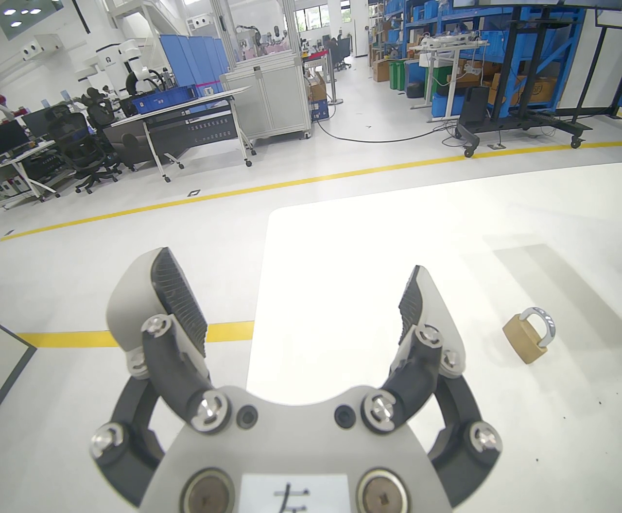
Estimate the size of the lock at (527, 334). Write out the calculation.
Real size ≈ 5.1 cm
Edges: (512, 346), (551, 318)
Size in pixels = √((551 − 512)² + (346 − 318)²) = 48 px
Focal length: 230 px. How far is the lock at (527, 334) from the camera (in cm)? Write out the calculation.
Depth = focal length × real size ÷ size in pixels = 230 × 5.1 ÷ 48 = 24.4 cm
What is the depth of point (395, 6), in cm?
438.5
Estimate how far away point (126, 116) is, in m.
3.163
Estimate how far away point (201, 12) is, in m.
5.376
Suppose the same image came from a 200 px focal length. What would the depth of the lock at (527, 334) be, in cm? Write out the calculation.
Depth = focal length × real size ÷ size in pixels = 200 × 5.1 ÷ 48 = 21.2 cm
